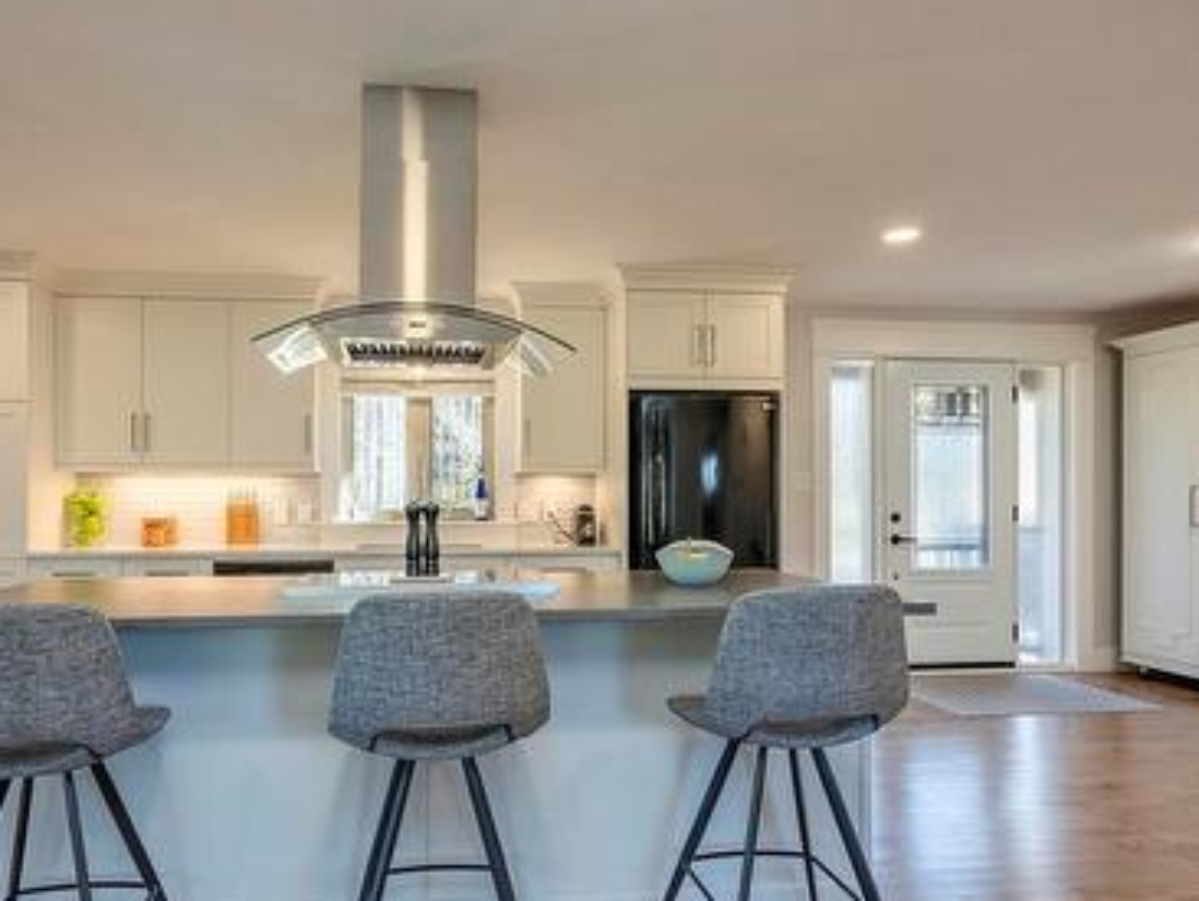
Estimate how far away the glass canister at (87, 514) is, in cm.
507.0
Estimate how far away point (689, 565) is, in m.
2.619
